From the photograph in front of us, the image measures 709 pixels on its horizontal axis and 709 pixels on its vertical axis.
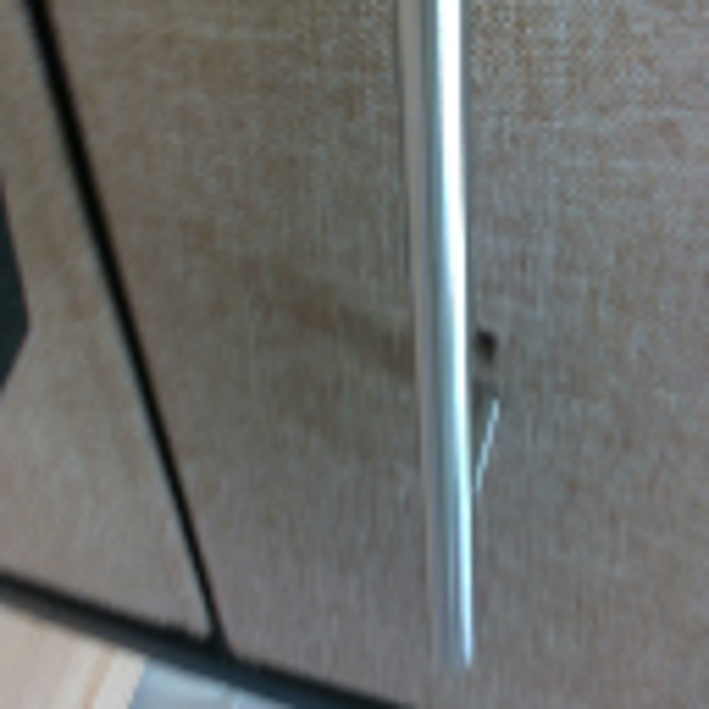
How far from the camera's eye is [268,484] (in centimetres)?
22.5

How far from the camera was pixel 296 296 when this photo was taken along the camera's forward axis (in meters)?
0.185

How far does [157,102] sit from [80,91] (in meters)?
0.022

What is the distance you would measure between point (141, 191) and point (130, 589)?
0.150 m

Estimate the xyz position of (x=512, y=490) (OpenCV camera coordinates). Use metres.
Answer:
(0.044, 0.029, 0.194)

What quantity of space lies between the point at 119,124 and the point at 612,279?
125mm

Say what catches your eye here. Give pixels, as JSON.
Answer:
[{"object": "long silver bar handle", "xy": [445, 335]}]

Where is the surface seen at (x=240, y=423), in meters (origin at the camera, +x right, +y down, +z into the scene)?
(-0.036, 0.017, 0.216)

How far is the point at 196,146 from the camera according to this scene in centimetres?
17.2

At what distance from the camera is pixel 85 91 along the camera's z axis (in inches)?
6.91

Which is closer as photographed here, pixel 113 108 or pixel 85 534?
pixel 113 108

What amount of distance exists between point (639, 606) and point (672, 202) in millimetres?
98

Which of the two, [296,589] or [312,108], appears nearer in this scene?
[312,108]

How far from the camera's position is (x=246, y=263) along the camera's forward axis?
18.5 centimetres

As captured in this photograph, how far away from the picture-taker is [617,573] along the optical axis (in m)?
0.196

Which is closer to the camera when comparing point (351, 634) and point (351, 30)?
point (351, 30)

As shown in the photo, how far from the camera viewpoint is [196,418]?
22.1 centimetres

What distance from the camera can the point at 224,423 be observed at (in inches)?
8.59
